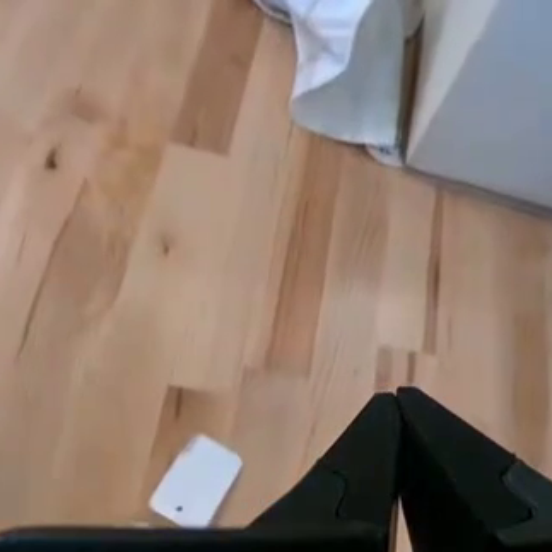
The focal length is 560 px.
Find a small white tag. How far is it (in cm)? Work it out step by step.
Location: (195, 481)
Endpoints: (166, 469), (223, 500)
Apparent span = sqrt((223 - 166)**2 + (500 - 469)**2) = 65 px
Physical span ~ 3.8 cm
Distance = focal length * physical span / apparent span = 560 * 3.8 / 65 = 32.7 cm
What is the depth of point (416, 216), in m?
0.440
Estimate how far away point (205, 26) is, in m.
0.460
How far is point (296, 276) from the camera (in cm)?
39.4
